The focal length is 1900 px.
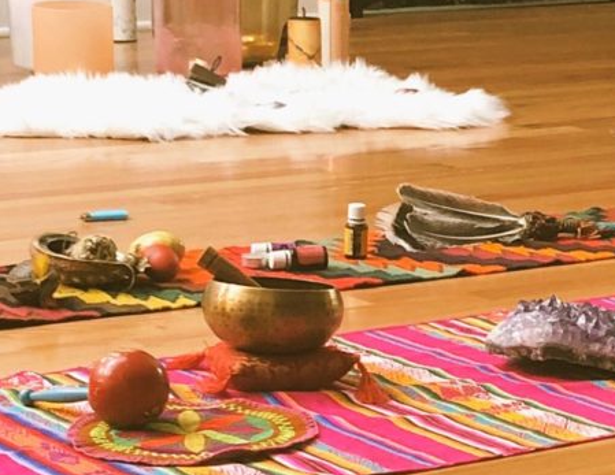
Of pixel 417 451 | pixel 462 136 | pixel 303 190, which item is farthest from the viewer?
pixel 462 136

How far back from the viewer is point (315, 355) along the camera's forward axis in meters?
2.14

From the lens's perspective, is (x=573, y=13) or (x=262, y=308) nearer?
(x=262, y=308)

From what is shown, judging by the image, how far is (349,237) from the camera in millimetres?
2795

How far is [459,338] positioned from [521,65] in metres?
3.01

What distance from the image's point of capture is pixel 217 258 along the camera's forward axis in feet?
7.02

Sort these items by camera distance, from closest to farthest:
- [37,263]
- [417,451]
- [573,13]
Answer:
[417,451] < [37,263] < [573,13]

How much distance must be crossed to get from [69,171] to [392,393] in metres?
1.64

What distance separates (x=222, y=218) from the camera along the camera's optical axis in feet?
10.3

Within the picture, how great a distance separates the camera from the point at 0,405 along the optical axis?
6.79 feet

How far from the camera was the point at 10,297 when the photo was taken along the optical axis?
256 cm

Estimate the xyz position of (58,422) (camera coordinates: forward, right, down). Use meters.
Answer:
(2.01, -0.26, 0.20)

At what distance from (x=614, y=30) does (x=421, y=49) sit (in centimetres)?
89

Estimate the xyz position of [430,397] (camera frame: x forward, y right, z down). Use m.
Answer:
(2.11, 0.14, 0.18)

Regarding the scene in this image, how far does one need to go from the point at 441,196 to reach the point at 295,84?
159 centimetres

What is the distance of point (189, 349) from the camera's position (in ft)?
7.57

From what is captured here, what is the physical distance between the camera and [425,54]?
5.47 meters

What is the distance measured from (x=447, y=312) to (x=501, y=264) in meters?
0.30

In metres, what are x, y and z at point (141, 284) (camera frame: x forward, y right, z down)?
(2.62, -0.23, 0.06)

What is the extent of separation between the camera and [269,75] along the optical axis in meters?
4.60

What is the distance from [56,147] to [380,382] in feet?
6.30

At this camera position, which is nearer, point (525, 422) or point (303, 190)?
point (525, 422)

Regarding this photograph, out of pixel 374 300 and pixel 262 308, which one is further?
pixel 374 300
